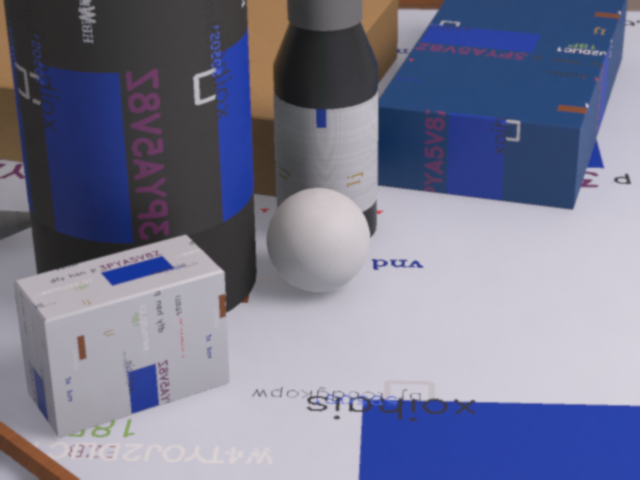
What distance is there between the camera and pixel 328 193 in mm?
562

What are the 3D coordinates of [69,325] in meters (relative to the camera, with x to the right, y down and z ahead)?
(-0.082, 0.028, 0.475)

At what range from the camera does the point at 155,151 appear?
0.514 metres

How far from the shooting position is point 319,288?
56.3cm

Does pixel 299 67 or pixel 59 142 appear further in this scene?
pixel 299 67

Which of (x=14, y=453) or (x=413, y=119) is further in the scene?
(x=413, y=119)

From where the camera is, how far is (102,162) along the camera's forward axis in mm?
515

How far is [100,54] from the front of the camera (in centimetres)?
49.5

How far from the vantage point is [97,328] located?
0.481m

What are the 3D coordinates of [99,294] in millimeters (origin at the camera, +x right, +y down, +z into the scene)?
(-74, 18, 483)

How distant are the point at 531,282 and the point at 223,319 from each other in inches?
5.53

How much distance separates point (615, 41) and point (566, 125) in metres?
0.132

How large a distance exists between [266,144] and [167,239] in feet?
0.386

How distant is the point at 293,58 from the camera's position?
573 millimetres

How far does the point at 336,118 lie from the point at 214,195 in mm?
70

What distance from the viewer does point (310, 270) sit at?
554 mm

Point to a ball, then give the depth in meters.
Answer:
(318, 240), 0.550 meters

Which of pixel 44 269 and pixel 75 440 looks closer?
pixel 75 440
